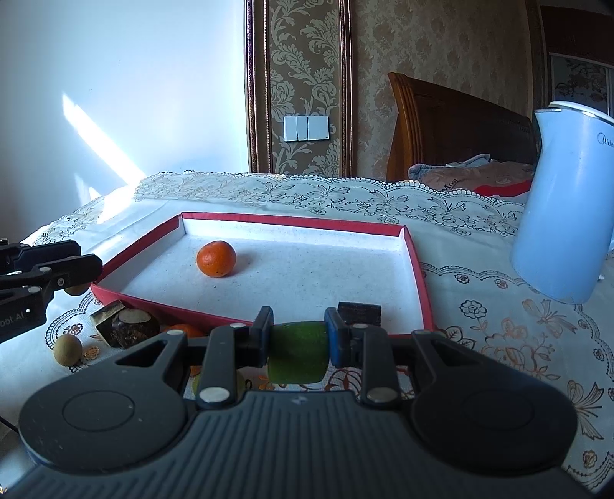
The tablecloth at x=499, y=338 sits 8.0 inches from the camera.
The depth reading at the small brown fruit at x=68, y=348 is 6.9 inches.
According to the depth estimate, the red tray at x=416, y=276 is 10.0 inches from the camera.
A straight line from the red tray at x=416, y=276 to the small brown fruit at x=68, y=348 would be 12.9 inches long.
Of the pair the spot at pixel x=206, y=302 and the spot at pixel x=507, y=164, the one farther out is the spot at pixel x=507, y=164.
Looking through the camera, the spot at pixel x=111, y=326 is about 7.8 inches away.
